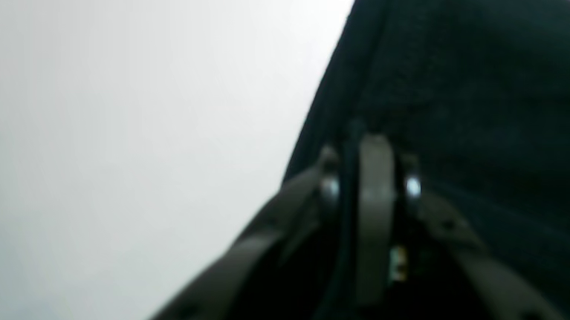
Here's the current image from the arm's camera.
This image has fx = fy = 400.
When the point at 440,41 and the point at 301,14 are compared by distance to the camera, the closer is the point at 440,41.
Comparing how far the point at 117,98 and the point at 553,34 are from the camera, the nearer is the point at 553,34.
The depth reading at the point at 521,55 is 0.140 m.
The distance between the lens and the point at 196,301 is 0.067 m.
